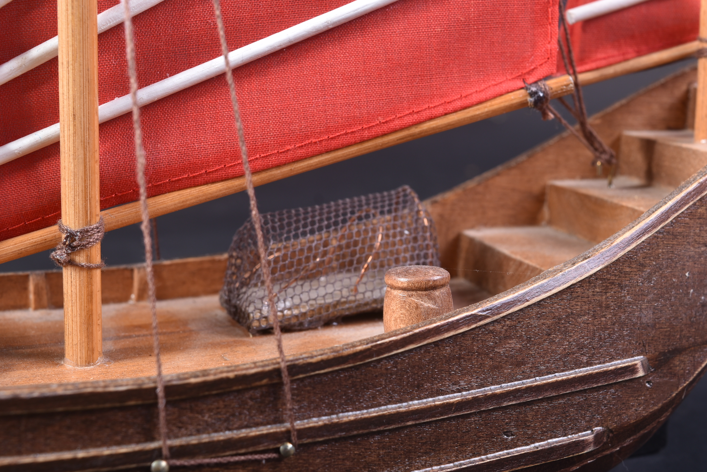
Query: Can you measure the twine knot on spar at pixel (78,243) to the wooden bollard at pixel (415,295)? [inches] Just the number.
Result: 2.3
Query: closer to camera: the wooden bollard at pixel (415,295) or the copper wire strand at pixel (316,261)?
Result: wooden bollard
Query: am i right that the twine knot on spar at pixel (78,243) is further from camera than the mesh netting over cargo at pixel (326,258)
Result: No
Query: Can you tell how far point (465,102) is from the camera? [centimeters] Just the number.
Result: 19.2
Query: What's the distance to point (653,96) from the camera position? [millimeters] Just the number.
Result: 248
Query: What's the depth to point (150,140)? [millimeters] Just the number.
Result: 180
